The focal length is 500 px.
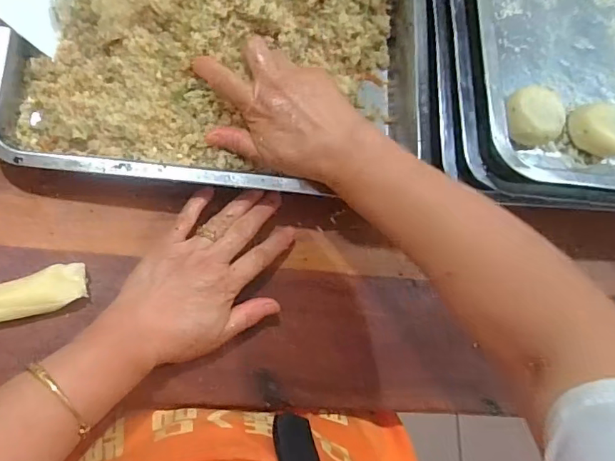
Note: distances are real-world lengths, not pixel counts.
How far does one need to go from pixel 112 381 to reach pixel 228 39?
31.5cm

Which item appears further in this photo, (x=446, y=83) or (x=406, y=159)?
(x=446, y=83)

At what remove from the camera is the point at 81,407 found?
0.33 m

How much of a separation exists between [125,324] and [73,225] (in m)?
0.12

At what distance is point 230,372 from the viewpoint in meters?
0.44

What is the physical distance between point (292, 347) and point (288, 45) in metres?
0.28

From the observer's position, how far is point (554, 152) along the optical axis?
0.51 metres

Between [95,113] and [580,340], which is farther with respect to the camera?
[95,113]

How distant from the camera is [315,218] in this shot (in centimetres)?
48.8

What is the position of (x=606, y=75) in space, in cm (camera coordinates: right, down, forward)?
(29.4, -15.8, 56.0)

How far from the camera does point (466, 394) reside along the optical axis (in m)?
0.49

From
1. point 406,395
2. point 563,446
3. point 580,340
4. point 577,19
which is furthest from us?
point 577,19

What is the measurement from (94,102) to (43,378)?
9.50 inches

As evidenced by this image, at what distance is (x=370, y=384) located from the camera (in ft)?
1.57

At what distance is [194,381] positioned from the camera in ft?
1.39

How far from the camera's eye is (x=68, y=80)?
1.385 feet

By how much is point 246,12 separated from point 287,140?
0.443 ft

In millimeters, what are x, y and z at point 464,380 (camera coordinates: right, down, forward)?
(137, 136, 495)

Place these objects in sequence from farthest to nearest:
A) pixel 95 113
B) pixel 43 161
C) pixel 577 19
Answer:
1. pixel 577 19
2. pixel 95 113
3. pixel 43 161

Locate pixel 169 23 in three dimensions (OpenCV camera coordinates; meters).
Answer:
(-0.127, -0.189, 0.436)

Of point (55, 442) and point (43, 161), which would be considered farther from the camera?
point (43, 161)

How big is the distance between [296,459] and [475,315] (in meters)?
0.17

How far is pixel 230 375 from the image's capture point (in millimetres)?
439
